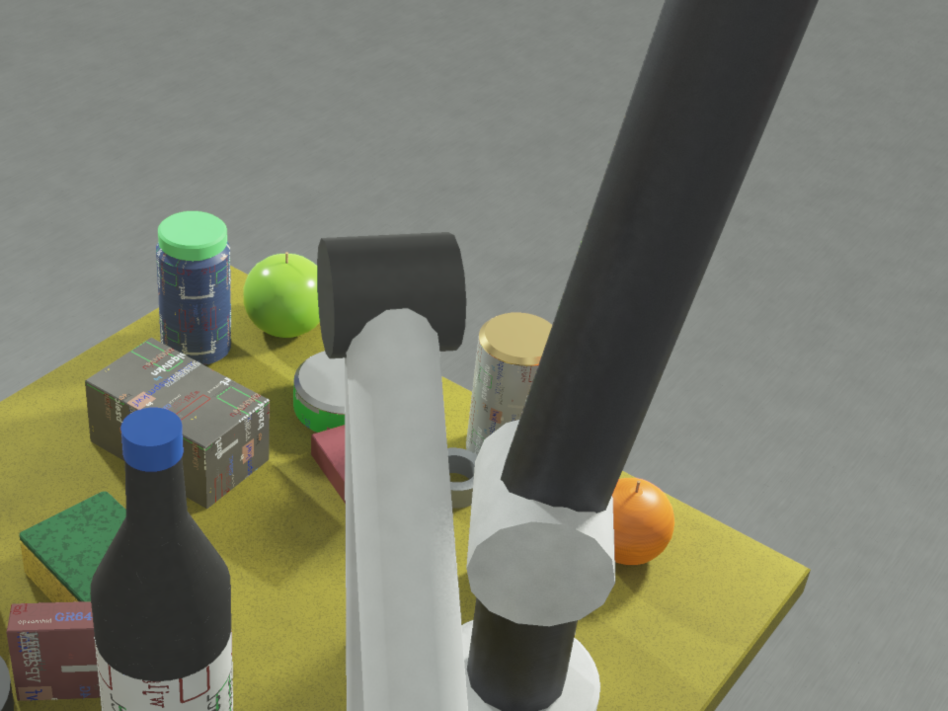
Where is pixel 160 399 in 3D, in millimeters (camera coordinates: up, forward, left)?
(-34, 1106, 241)

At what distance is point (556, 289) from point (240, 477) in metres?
1.557

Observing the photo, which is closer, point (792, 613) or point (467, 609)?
point (467, 609)

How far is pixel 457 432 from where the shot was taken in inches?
47.48

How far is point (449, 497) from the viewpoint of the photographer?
61.7cm

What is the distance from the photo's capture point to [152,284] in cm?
253.4

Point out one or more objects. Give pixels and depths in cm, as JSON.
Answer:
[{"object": "box", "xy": [202, 407], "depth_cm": 110.3}]

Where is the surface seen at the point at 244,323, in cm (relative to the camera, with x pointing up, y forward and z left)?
(2.9, 129.7, 20.7)

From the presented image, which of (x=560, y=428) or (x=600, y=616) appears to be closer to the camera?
(x=560, y=428)

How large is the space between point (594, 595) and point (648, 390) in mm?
140

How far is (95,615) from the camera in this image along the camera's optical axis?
0.782 metres

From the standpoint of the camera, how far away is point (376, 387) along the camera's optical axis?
2.047 ft

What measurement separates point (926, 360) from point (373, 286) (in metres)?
2.109

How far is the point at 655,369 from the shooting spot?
770 mm

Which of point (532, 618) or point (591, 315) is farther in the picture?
point (532, 618)

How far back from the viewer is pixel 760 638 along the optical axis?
1064 mm

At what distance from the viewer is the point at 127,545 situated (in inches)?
29.81

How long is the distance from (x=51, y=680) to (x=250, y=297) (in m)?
0.415
